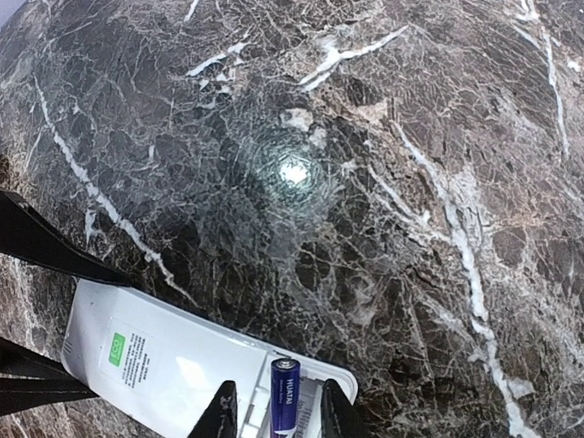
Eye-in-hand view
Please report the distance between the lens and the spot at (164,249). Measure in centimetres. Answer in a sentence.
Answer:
By my estimate, the spot at (164,249) is 15.8cm from the camera.
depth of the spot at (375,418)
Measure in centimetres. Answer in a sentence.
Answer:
By my estimate, the spot at (375,418) is 11.8cm from the camera.
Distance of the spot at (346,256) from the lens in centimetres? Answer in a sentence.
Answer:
The camera sees the spot at (346,256) at a depth of 13.8cm.
